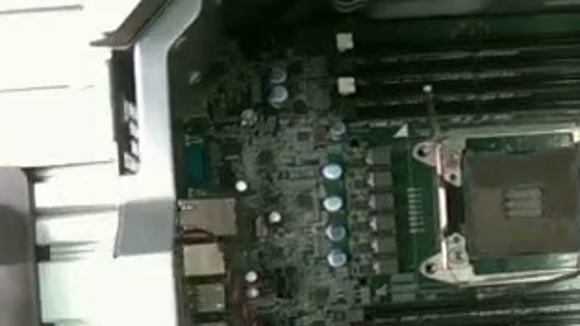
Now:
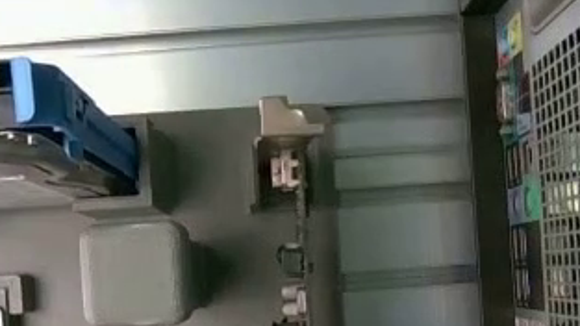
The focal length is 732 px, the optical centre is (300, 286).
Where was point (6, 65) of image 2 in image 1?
out of view
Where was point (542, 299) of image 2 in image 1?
out of view
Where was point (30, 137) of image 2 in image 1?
out of view
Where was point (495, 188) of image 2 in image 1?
hidden
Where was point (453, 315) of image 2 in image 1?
out of view
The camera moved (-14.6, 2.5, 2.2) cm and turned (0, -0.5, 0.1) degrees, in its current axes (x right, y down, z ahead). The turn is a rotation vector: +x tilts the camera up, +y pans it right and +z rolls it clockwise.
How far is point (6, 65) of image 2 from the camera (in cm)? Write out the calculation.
In image 1: out of view, so can't triangulate
Depth ≈ 18.7 cm
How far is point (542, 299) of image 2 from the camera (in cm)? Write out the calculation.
In image 1: out of view, so can't triangulate
Depth ≈ 29.5 cm
